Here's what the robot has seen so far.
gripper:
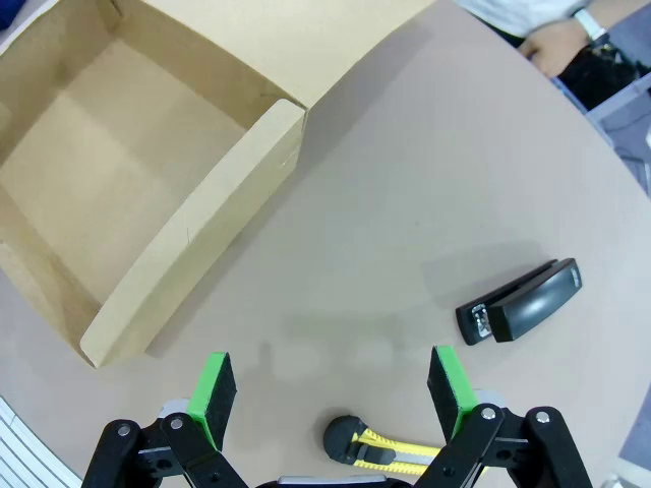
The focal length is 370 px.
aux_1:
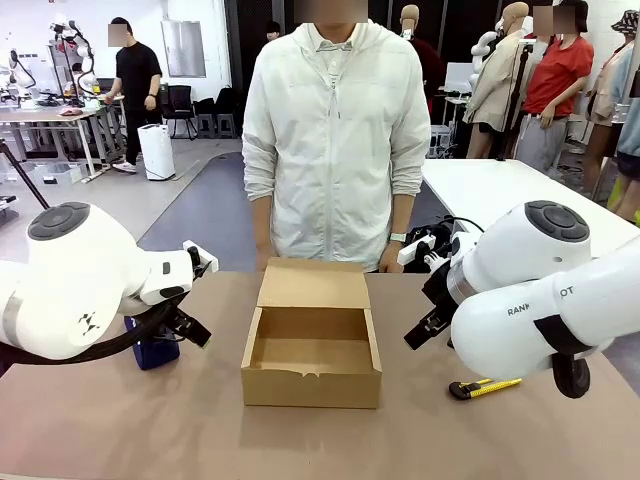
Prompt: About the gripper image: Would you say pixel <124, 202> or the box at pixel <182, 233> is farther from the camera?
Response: pixel <124, 202>

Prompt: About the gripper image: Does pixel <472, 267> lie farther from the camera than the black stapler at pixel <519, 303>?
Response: Yes.

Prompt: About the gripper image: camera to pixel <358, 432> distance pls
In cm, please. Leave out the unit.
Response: 24.2

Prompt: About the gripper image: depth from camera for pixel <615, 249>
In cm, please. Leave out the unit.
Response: 31.7

